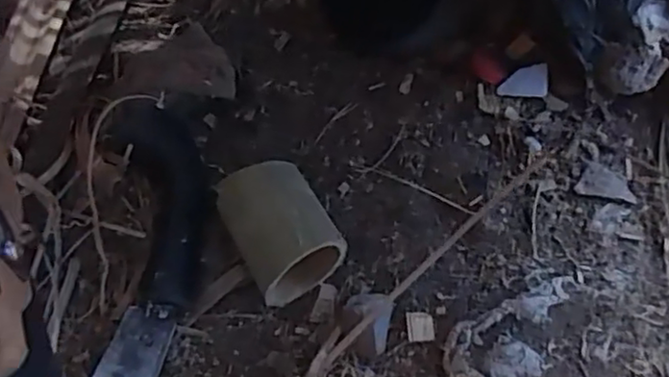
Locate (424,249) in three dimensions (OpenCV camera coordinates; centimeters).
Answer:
(6.1, 4.1, 45.1)

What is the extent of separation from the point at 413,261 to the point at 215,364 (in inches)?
5.78

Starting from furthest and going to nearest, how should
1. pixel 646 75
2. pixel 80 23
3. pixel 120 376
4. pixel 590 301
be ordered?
pixel 80 23, pixel 646 75, pixel 590 301, pixel 120 376

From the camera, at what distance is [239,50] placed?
0.521 meters

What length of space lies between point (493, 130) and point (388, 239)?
0.390ft

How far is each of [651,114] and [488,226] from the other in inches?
6.21

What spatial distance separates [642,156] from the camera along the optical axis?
487 mm

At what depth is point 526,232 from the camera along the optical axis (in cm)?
45.4

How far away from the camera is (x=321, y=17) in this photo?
0.544m

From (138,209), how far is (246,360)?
12.9cm

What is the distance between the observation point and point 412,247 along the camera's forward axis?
0.452 metres

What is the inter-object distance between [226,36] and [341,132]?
128 millimetres

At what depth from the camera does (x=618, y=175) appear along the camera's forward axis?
477 mm

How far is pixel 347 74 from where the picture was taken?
20.62 inches

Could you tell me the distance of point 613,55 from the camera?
0.485 m

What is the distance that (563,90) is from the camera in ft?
1.647

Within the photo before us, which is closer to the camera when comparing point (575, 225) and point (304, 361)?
point (304, 361)

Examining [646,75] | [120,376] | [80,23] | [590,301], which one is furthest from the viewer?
[80,23]

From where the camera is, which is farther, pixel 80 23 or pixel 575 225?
pixel 80 23

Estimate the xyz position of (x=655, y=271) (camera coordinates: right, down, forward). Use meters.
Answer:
(0.208, 0.054, 0.444)

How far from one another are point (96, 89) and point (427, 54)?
0.258 meters

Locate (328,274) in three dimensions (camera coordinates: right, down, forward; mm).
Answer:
(-5, 57, 436)
